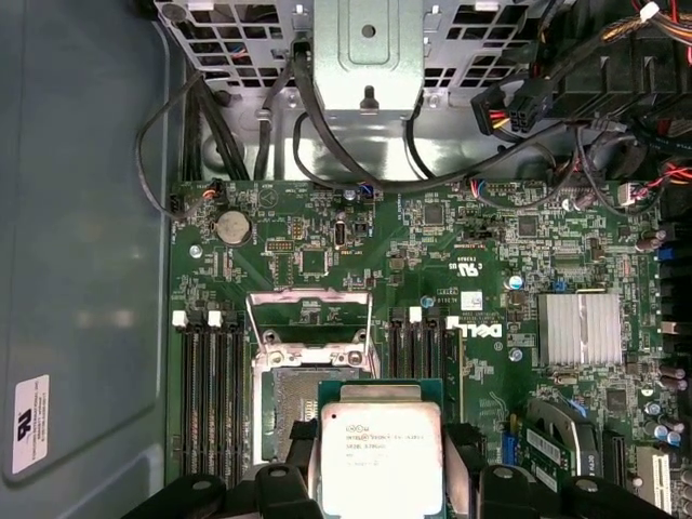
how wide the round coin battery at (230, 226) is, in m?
0.02 m
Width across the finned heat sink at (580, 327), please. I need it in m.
0.05 m
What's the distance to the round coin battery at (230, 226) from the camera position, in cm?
26 cm
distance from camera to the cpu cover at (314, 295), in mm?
259 mm
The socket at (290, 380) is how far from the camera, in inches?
10 in
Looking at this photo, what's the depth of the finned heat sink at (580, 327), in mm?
248 mm
